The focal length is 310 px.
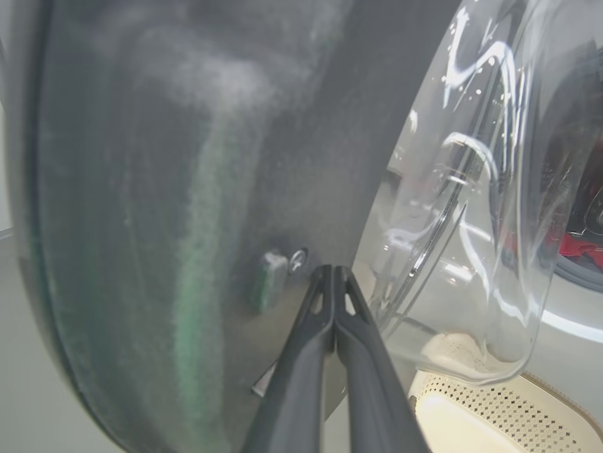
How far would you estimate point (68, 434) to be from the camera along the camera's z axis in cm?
45.0

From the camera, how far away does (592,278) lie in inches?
15.84

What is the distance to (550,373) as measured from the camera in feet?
1.528

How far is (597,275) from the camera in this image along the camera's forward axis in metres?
0.398

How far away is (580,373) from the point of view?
438 millimetres
